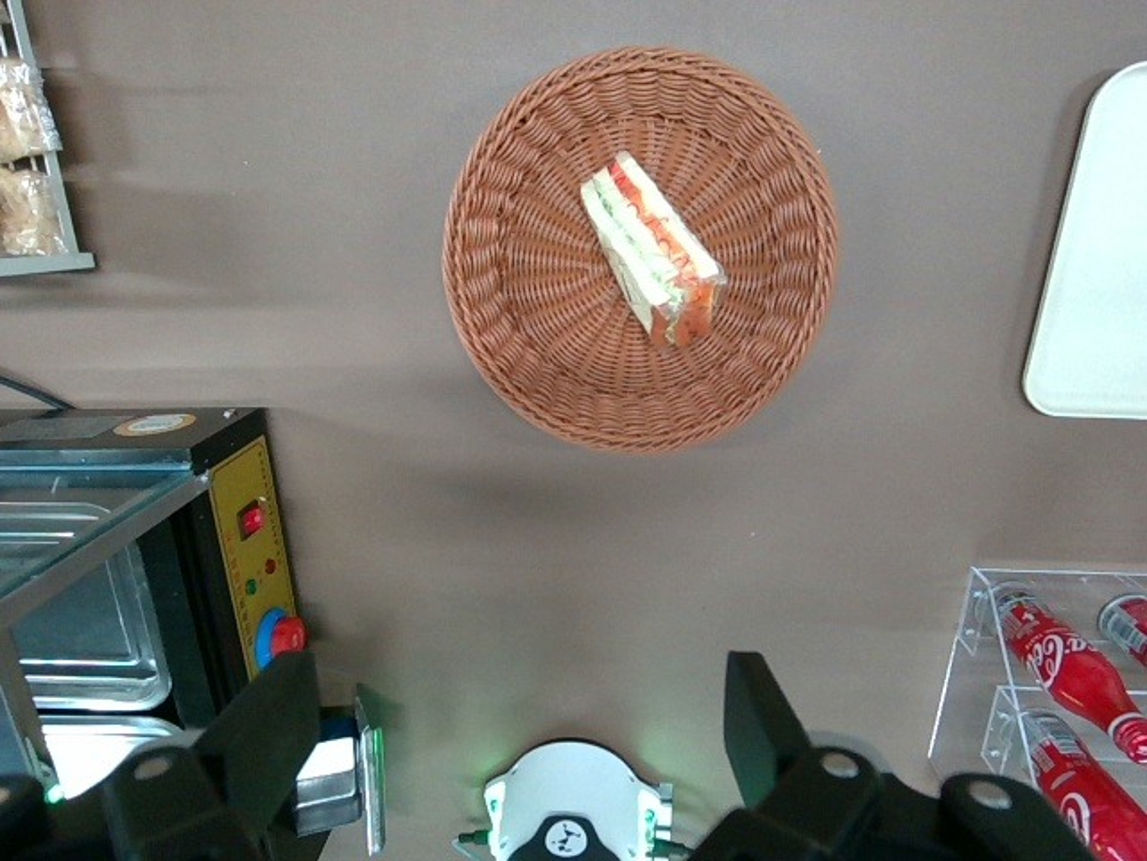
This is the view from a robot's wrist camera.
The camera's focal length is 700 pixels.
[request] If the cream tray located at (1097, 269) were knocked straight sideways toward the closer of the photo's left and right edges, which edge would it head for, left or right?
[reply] right
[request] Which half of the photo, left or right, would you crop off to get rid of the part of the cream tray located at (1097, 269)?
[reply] right
